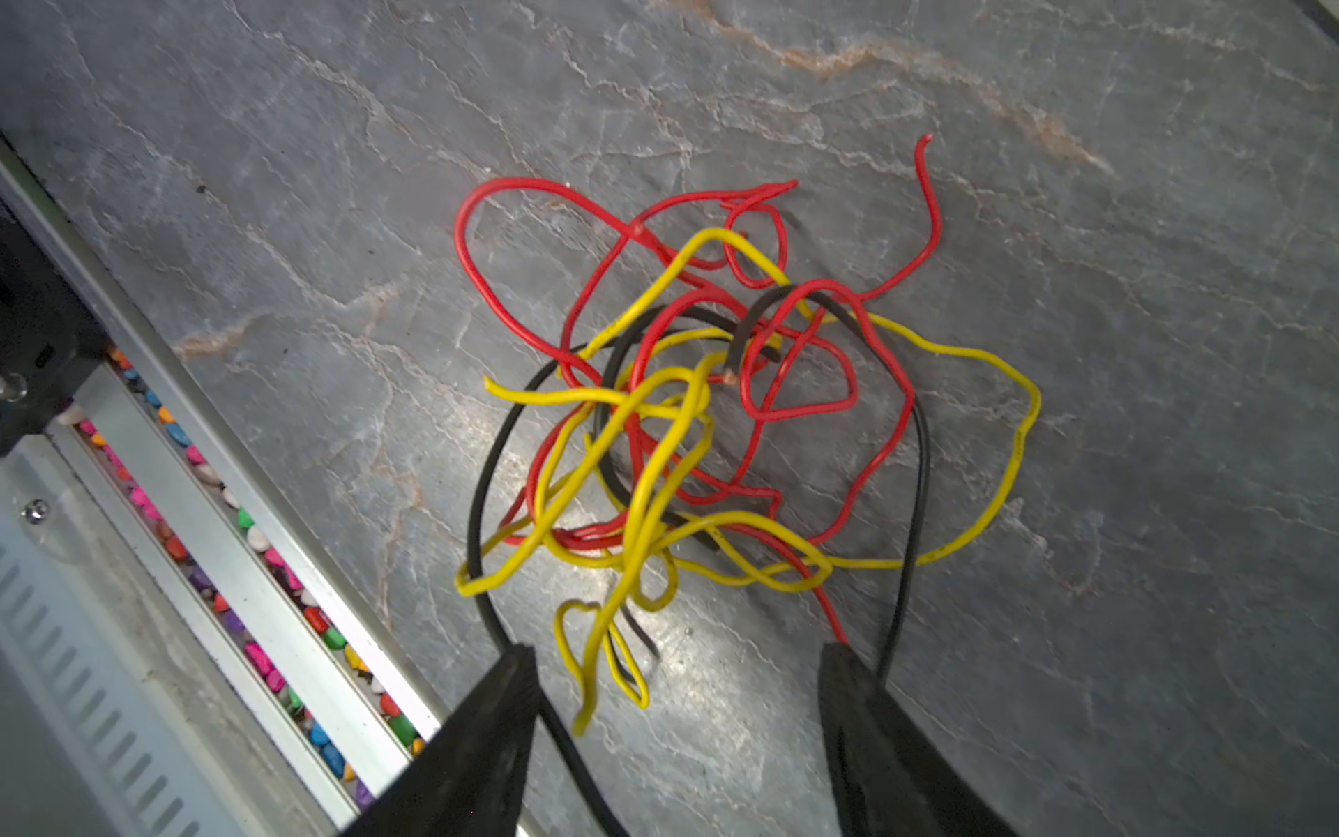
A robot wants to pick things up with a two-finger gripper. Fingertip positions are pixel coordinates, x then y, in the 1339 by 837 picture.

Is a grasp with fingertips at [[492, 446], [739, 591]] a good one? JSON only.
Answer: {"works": true}

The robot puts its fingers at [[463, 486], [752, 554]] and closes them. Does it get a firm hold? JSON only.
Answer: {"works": true}

